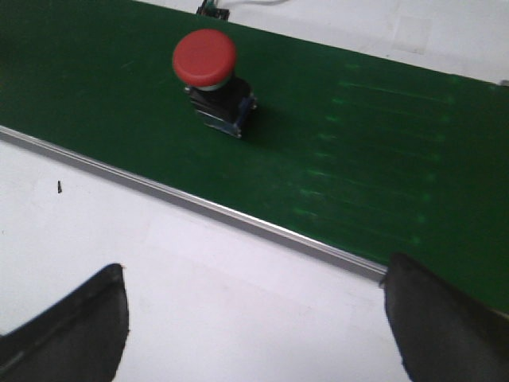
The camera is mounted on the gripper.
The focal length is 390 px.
Of the two, the green conveyor belt near (x=375, y=157) and the red button near (x=205, y=53), which one is farther back?
Answer: I think the green conveyor belt.
For my lab report, what is the width of the red button near (x=205, y=53) in centimetres?
Answer: Looks like 3.5cm.
